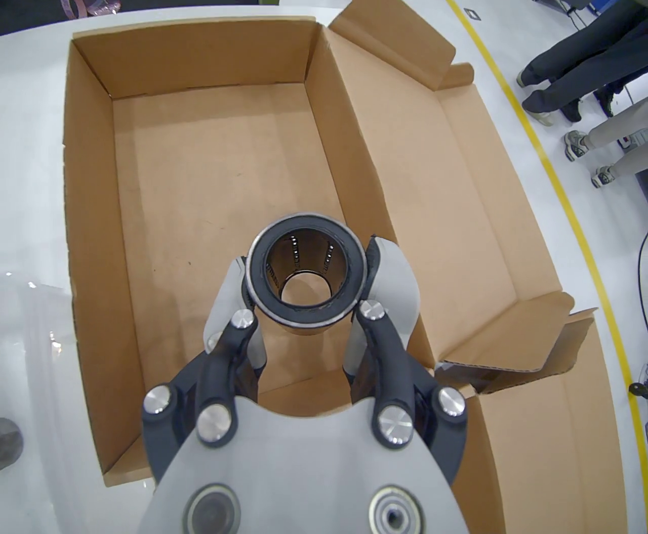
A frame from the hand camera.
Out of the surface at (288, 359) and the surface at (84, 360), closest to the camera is the surface at (84, 360).
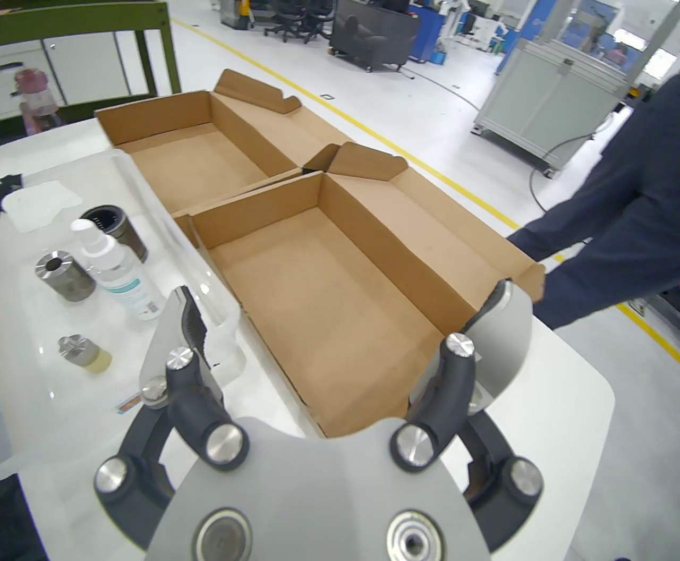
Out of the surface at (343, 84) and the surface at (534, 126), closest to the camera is the surface at (534, 126).
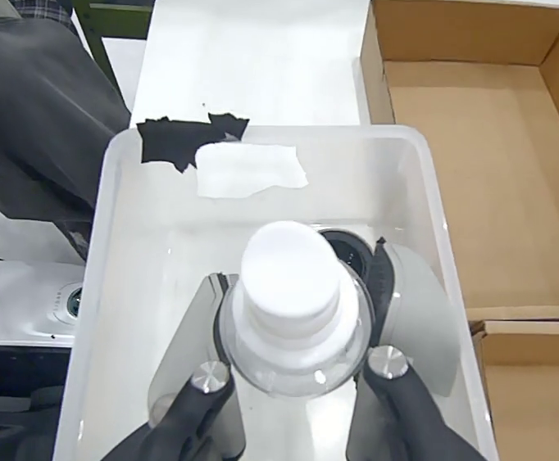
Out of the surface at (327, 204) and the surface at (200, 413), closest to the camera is the surface at (200, 413).
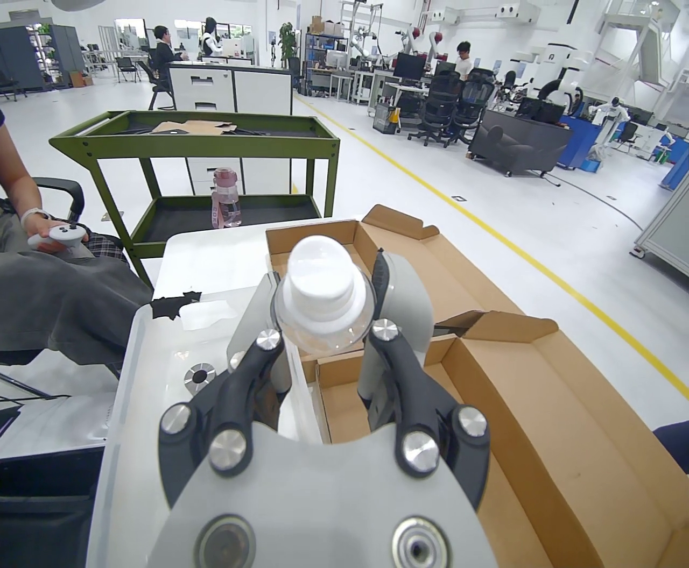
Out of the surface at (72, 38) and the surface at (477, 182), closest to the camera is the surface at (477, 182).
